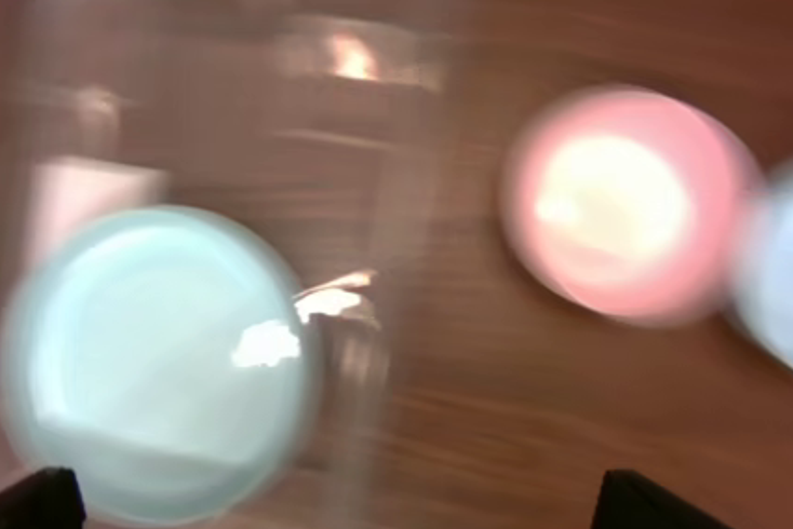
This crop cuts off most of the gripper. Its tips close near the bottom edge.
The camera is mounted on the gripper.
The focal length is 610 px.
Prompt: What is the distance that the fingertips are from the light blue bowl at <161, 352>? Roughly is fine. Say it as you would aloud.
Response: twenty-nine centimetres

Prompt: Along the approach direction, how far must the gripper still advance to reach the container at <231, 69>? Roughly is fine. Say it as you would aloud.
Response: thirty-four centimetres

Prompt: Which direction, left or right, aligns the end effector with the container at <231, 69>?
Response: left

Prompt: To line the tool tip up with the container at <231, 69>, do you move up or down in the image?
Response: up

